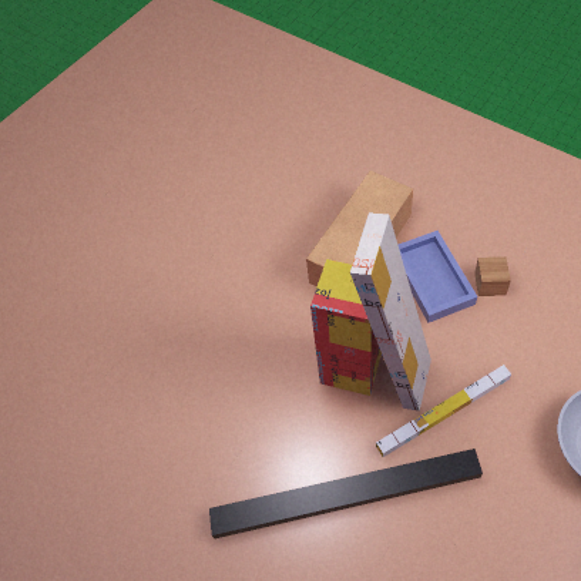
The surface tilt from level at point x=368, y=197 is 0 deg.
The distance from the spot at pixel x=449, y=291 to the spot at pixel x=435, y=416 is 15.4 centimetres.
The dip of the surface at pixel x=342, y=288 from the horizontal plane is 0 deg.
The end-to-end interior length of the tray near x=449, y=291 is 8.6 centimetres.
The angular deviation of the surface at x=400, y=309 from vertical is 12 deg.
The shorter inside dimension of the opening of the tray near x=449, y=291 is 4.7 centimetres.
